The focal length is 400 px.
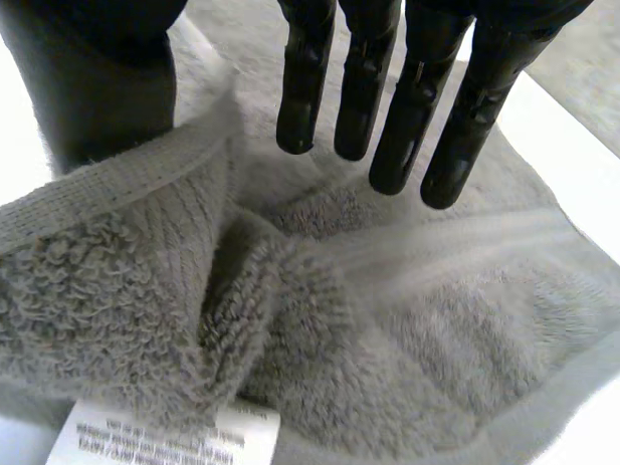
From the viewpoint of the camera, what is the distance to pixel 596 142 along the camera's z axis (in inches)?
19.71

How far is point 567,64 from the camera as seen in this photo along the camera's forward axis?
52.7 cm

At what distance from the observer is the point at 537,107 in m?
0.498

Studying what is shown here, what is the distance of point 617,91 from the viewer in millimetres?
495

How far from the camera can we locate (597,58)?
502 millimetres

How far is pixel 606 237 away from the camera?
396mm

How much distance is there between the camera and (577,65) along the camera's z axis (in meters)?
0.520

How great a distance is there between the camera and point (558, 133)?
48.2 cm
